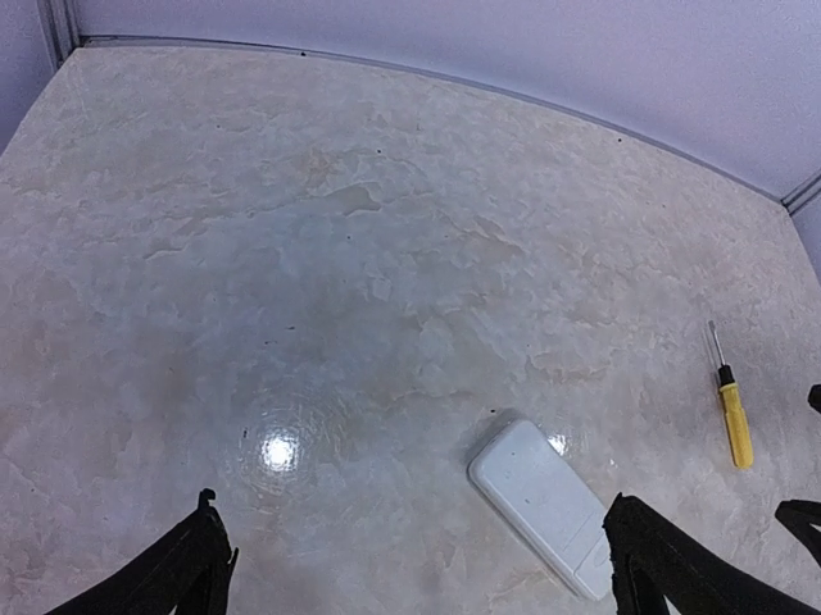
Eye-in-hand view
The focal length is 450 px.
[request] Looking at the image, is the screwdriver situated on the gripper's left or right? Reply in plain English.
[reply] Right, that's it.
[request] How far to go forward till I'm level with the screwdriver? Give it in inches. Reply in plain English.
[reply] Roughly 8.6 inches.
